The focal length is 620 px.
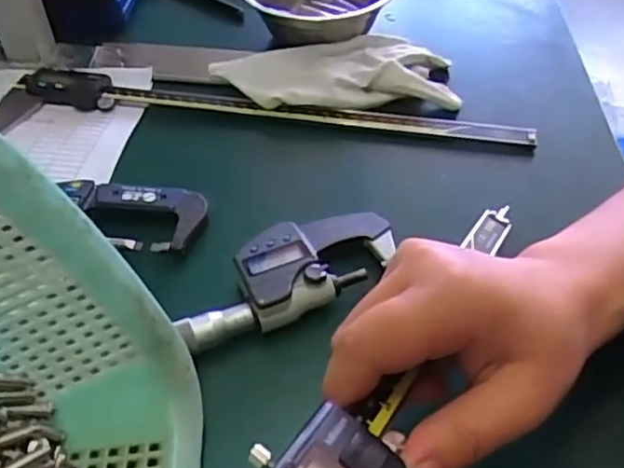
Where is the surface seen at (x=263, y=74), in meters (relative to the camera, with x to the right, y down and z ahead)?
(-0.036, -0.117, 0.452)

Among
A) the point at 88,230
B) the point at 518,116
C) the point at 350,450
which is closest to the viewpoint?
the point at 350,450

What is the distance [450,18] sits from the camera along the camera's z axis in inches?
21.57

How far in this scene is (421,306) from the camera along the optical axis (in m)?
0.21

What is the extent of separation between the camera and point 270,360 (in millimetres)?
319

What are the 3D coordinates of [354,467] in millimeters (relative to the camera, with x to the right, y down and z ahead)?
(13, 69, 189)

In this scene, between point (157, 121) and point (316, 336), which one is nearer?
point (316, 336)

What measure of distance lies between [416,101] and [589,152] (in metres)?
0.12

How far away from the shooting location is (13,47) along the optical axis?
0.48m

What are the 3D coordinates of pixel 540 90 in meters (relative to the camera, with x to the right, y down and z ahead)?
(0.171, -0.107, 0.463)

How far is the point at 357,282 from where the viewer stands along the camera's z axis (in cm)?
33.3

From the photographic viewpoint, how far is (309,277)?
0.32 m

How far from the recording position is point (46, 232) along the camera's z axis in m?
0.23

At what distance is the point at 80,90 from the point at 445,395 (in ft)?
1.13

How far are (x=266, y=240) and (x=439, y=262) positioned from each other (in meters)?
0.14

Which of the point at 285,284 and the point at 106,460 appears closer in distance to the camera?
the point at 106,460

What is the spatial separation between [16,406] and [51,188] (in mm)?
103

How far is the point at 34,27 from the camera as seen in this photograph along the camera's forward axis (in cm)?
47.7

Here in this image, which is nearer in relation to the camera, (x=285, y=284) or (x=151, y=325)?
(x=151, y=325)

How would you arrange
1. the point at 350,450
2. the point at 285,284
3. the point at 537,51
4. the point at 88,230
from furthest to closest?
the point at 537,51 > the point at 285,284 > the point at 88,230 > the point at 350,450

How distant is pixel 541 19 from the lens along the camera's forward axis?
21.11 inches

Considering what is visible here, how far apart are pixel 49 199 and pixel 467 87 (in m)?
0.33

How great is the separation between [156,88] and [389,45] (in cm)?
18.3
